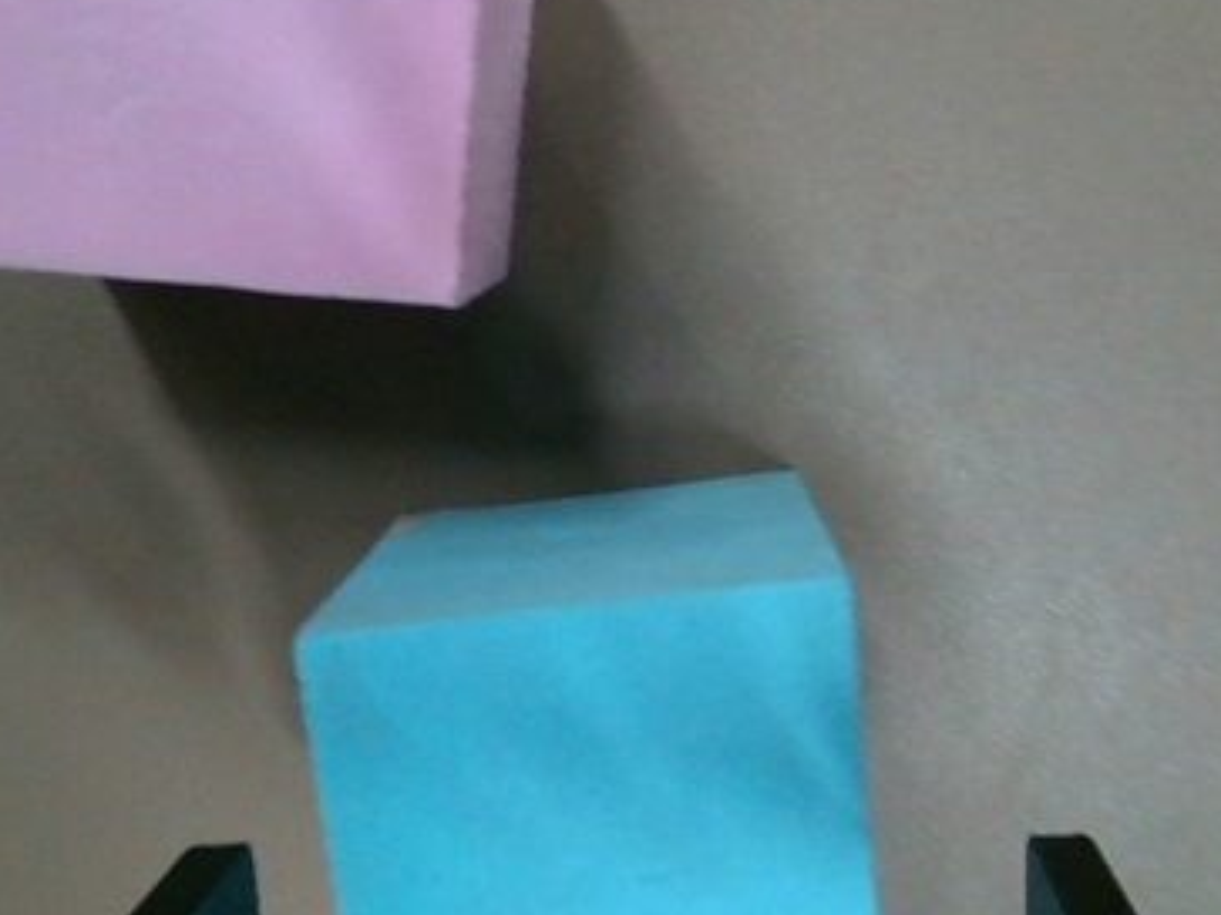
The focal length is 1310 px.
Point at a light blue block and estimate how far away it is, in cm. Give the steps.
Position in the image: (583, 701)
Edge pixels: (327, 829), (860, 758)
Size in pixels = sqrt((860 - 327)^2 + (829 - 758)^2) = 538 px
Actual size: about 6.0 cm
Depth = focal length * actual size / size in pixels = 1310 * 6.0 / 538 = 14.6 cm
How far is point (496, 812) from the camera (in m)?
0.146
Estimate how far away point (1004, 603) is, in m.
0.205
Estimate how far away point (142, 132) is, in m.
0.130
